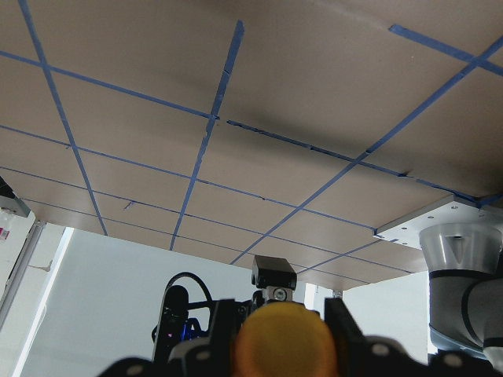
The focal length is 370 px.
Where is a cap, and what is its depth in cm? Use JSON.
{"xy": [284, 342], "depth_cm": 13.1}
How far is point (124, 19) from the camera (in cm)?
40.4
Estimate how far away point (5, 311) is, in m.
1.208
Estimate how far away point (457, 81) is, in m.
0.403
